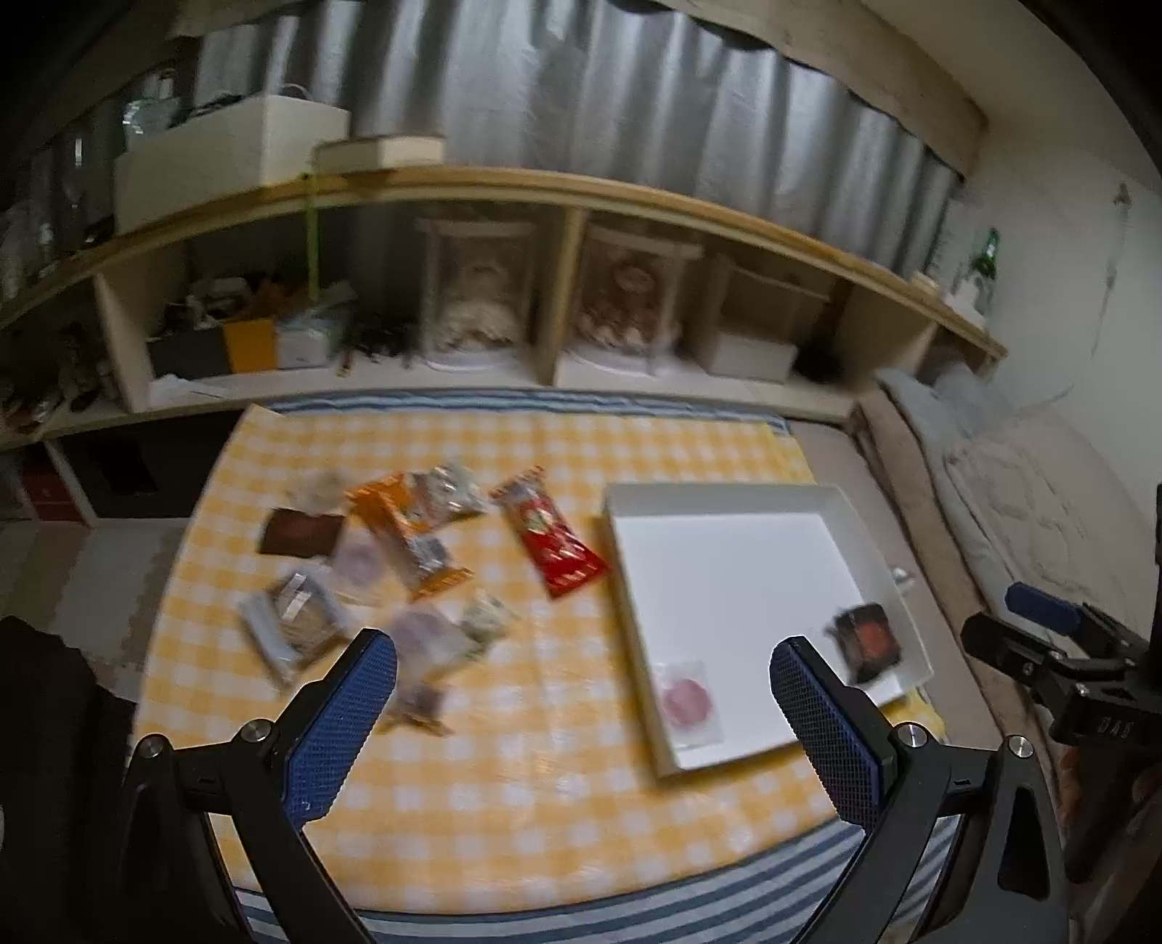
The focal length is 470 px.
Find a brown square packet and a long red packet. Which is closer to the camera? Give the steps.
Brown square packet: pixel (301, 534), depth ≈ 37.4 cm
Long red packet: pixel (552, 542), depth ≈ 42.7 cm
Depths: 37.4 < 42.7
Closer to the camera: brown square packet
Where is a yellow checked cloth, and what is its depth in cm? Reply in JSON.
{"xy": [508, 785], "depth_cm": 28.9}
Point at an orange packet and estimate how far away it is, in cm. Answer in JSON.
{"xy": [407, 538], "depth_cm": 38.6}
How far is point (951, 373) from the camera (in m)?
0.699
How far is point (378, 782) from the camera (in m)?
0.262
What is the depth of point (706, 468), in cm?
56.5
